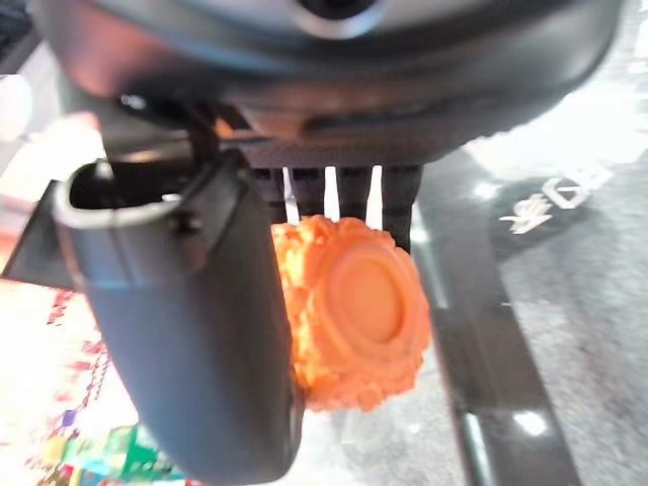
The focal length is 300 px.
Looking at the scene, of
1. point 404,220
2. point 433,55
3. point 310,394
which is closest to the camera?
point 433,55

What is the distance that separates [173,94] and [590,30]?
64mm

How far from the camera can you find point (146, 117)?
5.0 centimetres

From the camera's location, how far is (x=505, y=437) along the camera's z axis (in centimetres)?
15.3

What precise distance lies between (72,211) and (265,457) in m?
0.062

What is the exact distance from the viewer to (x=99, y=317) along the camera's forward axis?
4.7cm

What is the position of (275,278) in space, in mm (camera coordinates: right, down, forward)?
(-10, 6, 65)

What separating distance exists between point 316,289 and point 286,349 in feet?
0.100

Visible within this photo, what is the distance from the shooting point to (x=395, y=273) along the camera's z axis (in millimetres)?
111

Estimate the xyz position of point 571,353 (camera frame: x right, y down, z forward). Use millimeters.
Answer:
(119, 49, 145)

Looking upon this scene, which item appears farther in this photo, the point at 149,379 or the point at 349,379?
the point at 349,379

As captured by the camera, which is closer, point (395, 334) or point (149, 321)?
point (149, 321)

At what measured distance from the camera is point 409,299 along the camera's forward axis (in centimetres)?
11.3

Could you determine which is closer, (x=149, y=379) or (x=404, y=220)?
(x=149, y=379)

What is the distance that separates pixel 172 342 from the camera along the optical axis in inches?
1.93

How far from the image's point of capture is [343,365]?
0.315 ft

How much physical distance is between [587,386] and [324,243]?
142 mm

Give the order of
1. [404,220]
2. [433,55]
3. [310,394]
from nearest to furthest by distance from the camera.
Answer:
[433,55] → [310,394] → [404,220]

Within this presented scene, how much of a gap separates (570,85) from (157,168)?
71mm

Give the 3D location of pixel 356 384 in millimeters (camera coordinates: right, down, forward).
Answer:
(11, 42, 98)

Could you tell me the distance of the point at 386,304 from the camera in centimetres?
10.9

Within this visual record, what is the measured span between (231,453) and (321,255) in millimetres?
60

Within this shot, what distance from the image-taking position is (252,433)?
64 millimetres
